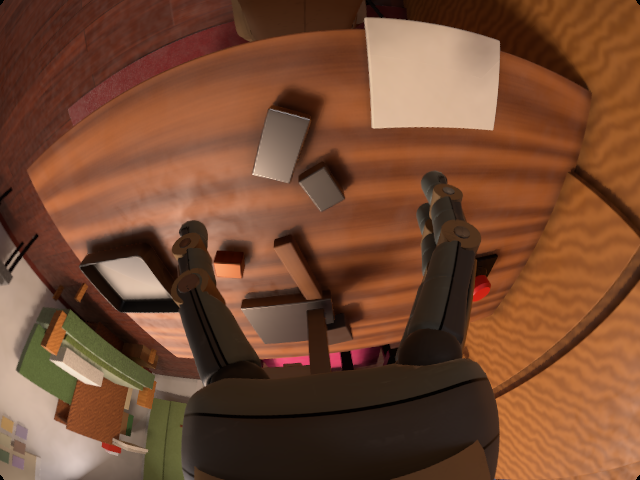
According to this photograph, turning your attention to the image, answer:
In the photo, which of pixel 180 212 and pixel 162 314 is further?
pixel 162 314

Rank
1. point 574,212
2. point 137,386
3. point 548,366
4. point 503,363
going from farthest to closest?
1. point 137,386
2. point 503,363
3. point 548,366
4. point 574,212

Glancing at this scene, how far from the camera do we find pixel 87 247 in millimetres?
244

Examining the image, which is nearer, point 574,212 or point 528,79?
point 528,79

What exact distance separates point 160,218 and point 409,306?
39.8cm

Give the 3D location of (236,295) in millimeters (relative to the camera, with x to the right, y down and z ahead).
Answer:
(-121, 81, 327)

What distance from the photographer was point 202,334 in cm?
6.1

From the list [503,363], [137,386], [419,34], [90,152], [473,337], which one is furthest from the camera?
[137,386]

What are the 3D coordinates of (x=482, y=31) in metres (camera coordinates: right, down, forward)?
(0.369, -0.473, 0.301)

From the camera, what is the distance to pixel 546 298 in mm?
294

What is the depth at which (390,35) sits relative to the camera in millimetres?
135

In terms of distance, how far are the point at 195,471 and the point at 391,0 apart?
3.621ft

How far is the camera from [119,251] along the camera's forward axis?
23.7cm

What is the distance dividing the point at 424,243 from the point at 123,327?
293.3cm

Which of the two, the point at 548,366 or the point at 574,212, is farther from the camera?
the point at 548,366

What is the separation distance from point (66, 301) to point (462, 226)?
3.388 m

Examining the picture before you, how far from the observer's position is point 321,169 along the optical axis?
0.655ft

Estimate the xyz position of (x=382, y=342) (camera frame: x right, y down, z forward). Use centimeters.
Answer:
(13.5, 22.2, 47.3)

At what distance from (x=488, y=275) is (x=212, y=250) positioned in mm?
449

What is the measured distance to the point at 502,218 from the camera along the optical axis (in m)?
0.273

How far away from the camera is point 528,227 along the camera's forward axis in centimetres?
29.0

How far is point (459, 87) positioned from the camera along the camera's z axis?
0.530 feet

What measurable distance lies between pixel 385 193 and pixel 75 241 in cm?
45.4
